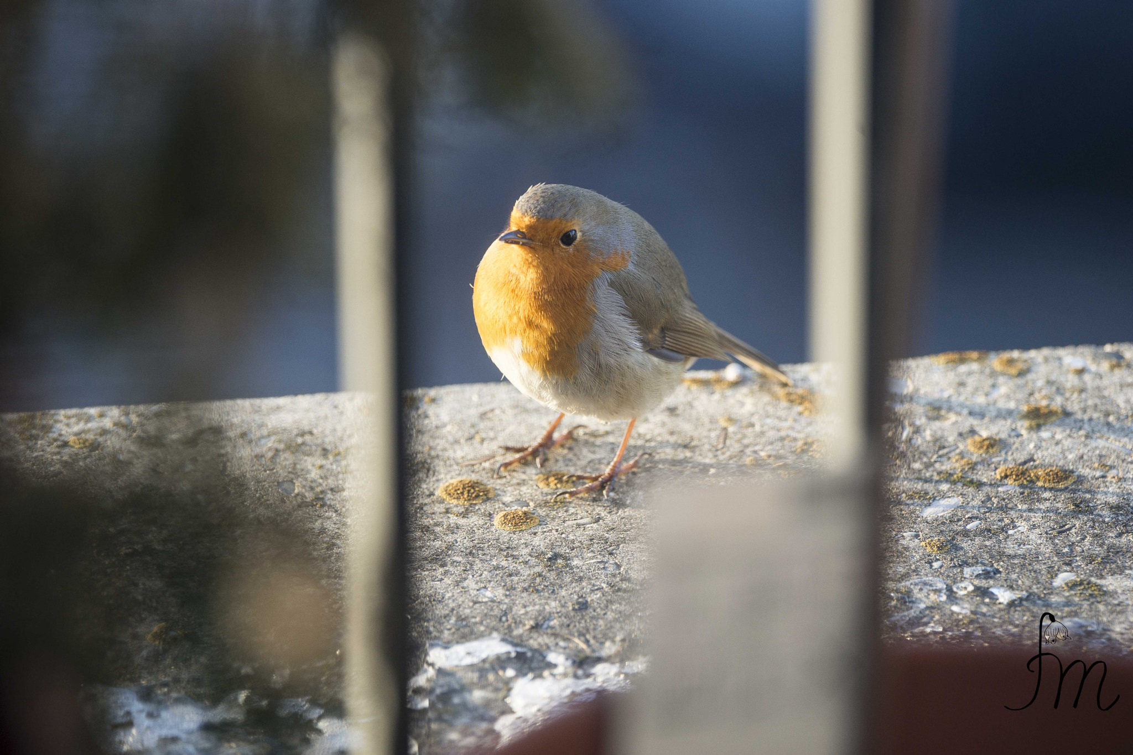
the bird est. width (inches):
2.7
